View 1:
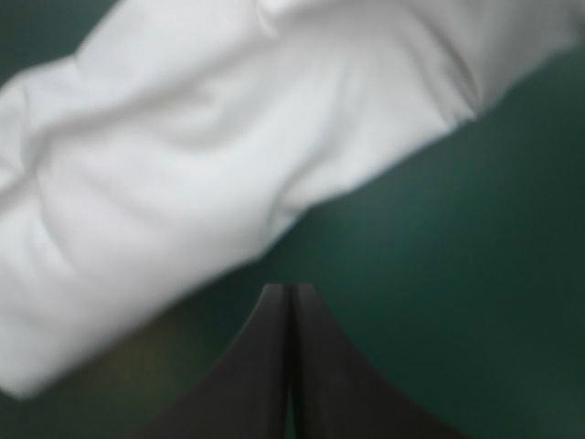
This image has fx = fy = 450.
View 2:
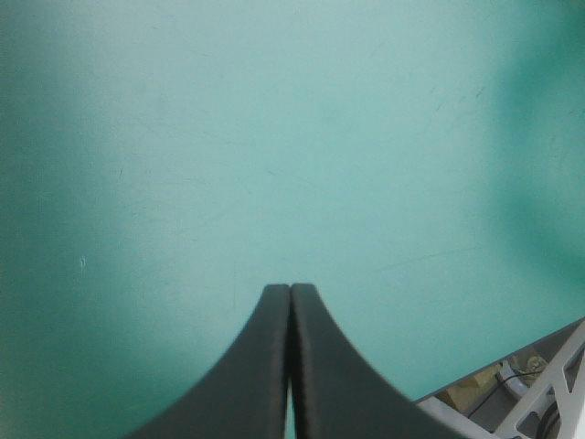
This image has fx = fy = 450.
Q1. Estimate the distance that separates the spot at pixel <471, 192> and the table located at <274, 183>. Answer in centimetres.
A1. approx. 18.0 cm

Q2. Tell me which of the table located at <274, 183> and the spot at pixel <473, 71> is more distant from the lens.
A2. the spot at pixel <473, 71>

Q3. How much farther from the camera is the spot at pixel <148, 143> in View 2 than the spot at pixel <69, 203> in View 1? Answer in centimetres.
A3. 12.9 cm

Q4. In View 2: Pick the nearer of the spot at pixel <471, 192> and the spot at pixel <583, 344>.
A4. the spot at pixel <471, 192>

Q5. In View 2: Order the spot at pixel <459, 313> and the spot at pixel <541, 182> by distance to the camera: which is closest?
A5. the spot at pixel <459, 313>

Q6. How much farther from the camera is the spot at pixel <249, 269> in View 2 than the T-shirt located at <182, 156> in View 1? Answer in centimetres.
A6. 11.1 cm

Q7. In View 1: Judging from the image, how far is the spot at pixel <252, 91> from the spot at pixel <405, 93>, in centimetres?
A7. approx. 7.7 cm

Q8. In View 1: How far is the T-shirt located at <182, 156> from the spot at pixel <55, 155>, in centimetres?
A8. approx. 6.1 cm

